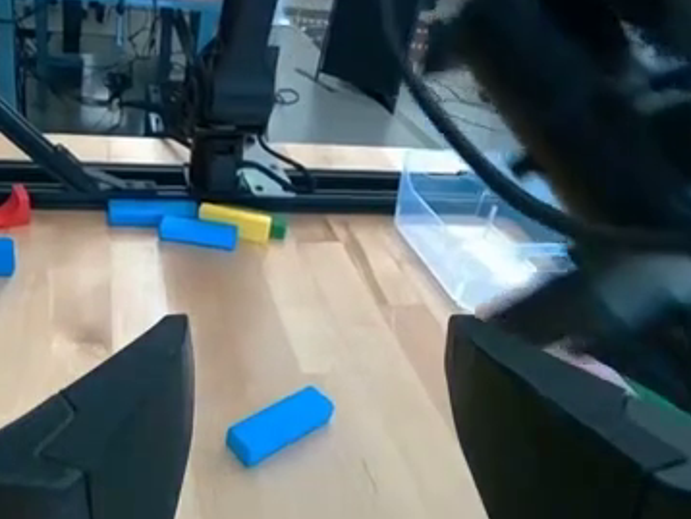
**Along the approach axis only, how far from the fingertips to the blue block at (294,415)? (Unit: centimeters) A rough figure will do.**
26 cm

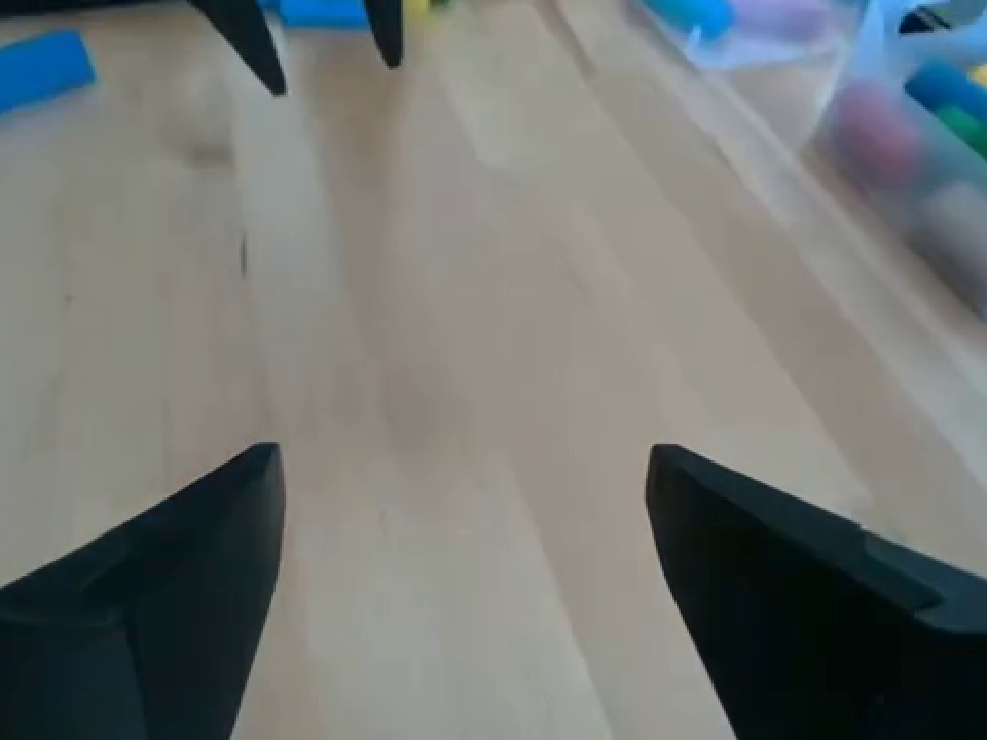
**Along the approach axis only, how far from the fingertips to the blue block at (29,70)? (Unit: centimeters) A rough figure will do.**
36 cm

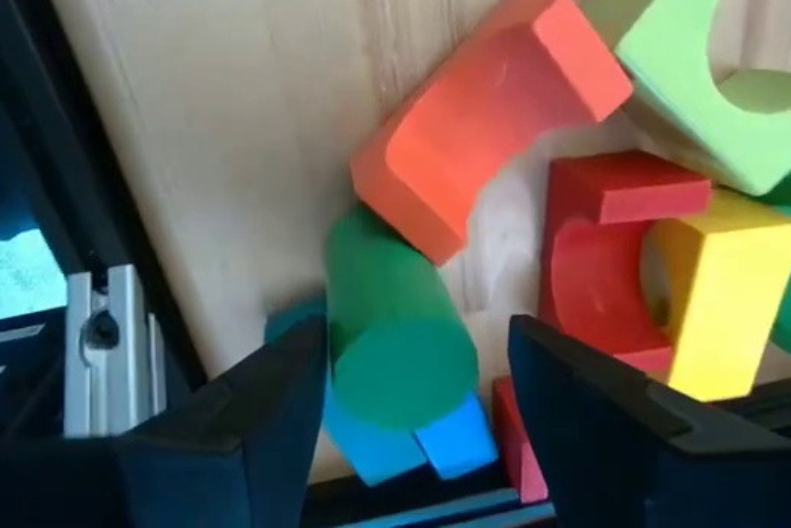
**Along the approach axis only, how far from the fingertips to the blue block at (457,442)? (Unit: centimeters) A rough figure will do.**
4 cm

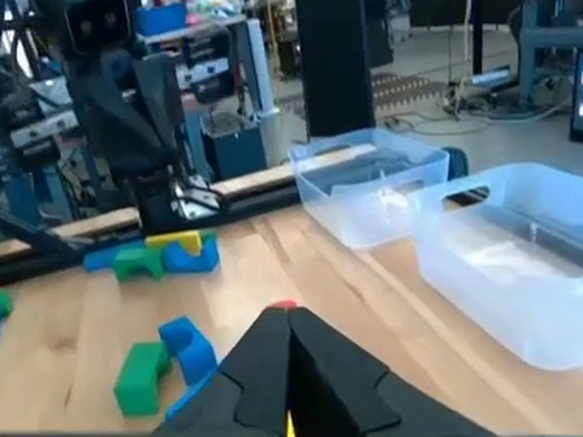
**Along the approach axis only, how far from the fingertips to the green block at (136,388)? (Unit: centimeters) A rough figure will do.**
24 cm

